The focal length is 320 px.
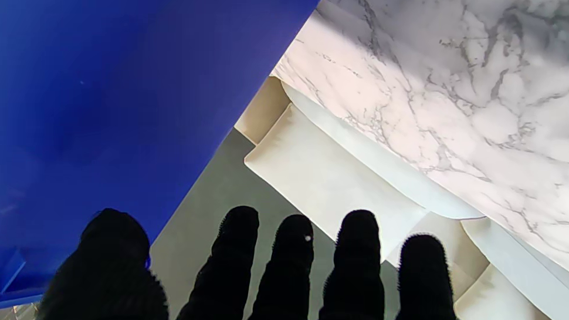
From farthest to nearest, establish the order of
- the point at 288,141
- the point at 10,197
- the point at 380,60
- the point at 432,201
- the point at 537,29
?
1. the point at 288,141
2. the point at 432,201
3. the point at 380,60
4. the point at 537,29
5. the point at 10,197

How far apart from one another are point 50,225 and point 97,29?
0.266ft

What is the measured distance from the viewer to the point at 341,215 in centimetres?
56.7

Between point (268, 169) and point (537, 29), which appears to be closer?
point (537, 29)

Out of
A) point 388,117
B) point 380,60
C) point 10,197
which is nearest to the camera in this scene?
point 10,197

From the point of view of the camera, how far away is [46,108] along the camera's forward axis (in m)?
0.10

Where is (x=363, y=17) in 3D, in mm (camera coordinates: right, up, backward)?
(57, 102, -244)

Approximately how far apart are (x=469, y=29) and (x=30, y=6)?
0.675ft

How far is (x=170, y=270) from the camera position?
0.57 meters

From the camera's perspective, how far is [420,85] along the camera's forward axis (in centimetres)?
26.9

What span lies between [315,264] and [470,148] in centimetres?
33.7

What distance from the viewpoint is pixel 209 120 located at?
185 millimetres

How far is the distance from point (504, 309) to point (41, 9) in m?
0.66

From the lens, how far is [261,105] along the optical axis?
0.63 meters

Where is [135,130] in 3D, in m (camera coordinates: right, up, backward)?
(-0.065, 0.013, -0.138)

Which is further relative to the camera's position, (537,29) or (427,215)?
(427,215)

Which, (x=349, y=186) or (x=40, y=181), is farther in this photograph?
(x=349, y=186)

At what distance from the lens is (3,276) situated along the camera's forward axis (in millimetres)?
118

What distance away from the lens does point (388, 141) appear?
0.42 metres

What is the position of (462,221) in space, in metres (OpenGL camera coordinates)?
(0.298, -0.103, -0.551)

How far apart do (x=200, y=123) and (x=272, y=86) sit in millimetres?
477

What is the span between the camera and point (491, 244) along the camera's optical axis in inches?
21.02

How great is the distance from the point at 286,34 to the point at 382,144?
0.26m
